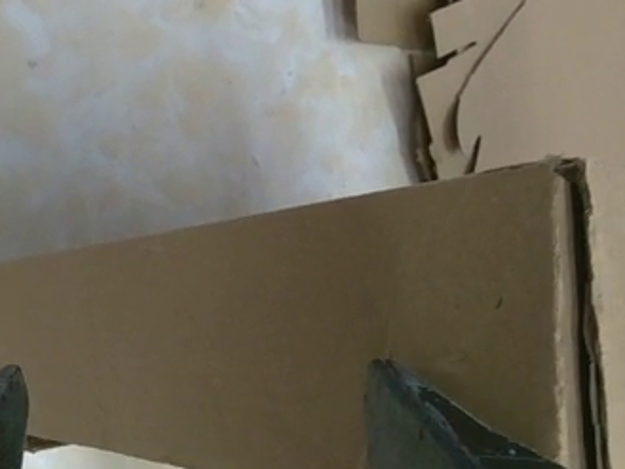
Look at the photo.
depth to point column 46, row 25: 35 cm
the box panel @ column 276, row 321 depth estimate: 17 cm
point column 135, row 14 ↔ the box panel @ column 276, row 321 distance: 26 cm
point column 475, row 35 distance from lens: 53 cm
point column 135, row 14 z-depth: 38 cm
point column 189, row 183 observed depth: 40 cm
